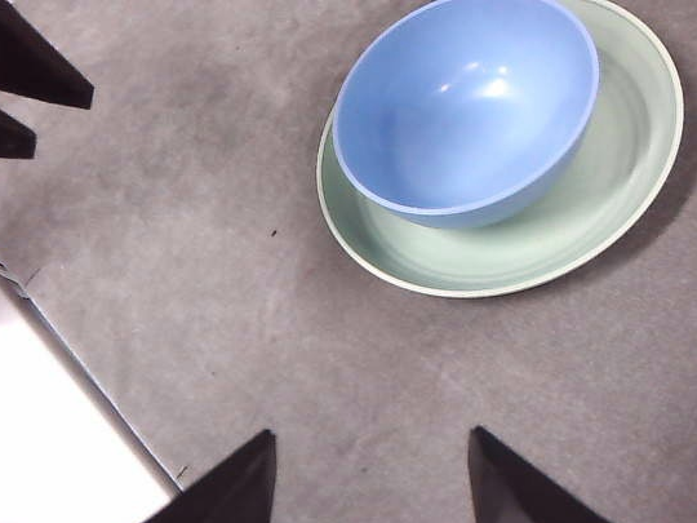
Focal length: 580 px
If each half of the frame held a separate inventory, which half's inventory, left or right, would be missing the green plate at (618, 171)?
Left.
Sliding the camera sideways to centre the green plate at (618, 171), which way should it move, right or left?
Right.
